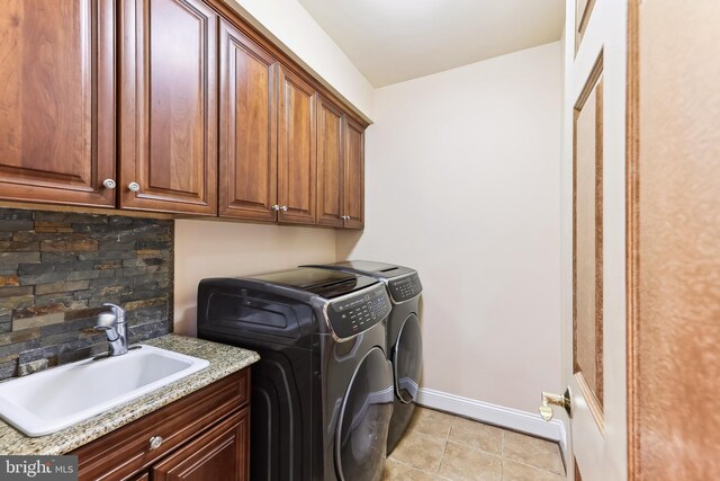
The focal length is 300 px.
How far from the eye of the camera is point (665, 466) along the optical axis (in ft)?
1.02

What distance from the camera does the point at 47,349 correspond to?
1.07 m

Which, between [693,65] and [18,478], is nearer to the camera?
[693,65]

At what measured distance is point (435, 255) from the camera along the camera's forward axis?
234 cm

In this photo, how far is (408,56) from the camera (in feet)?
6.98

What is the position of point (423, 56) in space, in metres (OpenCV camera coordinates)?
(0.45, -1.29, 2.12)

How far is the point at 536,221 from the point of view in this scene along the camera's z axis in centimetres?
202

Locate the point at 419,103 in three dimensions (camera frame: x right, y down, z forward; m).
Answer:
(0.47, -1.09, 2.40)

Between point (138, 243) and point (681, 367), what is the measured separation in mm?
1651

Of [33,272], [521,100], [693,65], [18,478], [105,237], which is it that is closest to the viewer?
[693,65]

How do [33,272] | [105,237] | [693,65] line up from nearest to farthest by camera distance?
[693,65] → [33,272] → [105,237]

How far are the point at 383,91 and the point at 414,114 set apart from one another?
37cm

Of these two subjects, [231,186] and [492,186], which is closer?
[231,186]

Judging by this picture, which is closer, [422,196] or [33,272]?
[33,272]

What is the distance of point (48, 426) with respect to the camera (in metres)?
0.71

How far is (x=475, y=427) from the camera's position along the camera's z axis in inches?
83.7

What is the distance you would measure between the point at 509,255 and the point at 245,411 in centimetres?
184

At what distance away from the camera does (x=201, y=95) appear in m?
1.22

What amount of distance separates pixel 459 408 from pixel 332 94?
8.02 ft

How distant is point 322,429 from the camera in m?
1.11

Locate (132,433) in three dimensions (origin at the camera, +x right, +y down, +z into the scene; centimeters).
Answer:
(-61, 51, 80)

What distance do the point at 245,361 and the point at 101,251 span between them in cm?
73

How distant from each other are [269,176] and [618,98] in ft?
4.64
